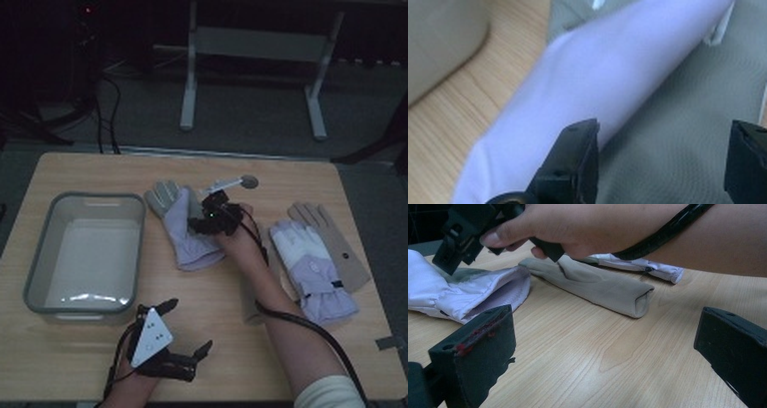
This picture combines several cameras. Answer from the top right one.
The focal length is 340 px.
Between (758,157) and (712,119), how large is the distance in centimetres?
3.6

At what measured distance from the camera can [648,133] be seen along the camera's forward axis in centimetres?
10.4

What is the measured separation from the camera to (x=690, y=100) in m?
0.115

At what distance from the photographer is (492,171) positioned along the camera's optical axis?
0.101 metres

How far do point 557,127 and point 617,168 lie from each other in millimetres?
21

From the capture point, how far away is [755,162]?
0.075m

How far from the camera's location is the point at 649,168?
9.5 centimetres

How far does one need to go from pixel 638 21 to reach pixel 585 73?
2.2 centimetres

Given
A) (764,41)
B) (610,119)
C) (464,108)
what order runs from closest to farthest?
(610,119)
(764,41)
(464,108)

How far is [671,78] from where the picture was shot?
0.406 feet

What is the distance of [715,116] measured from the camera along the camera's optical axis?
11.0cm

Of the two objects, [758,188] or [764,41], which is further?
[764,41]

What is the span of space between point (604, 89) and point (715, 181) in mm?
41

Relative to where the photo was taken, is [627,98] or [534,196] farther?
[627,98]

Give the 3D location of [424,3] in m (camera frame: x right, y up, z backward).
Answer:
(-0.065, 0.039, -0.152)

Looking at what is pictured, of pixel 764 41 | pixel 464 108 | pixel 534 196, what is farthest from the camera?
pixel 464 108

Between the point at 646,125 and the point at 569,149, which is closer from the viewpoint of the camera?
the point at 569,149

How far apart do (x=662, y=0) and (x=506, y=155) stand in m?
0.065

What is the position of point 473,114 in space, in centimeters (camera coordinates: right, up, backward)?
(-5.4, -0.7, -17.3)

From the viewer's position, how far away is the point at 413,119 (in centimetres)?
17.7

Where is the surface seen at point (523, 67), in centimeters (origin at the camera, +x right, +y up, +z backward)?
(-3.2, 1.7, -18.4)

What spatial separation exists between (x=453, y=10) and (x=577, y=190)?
4.87 inches

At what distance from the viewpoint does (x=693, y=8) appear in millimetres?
101
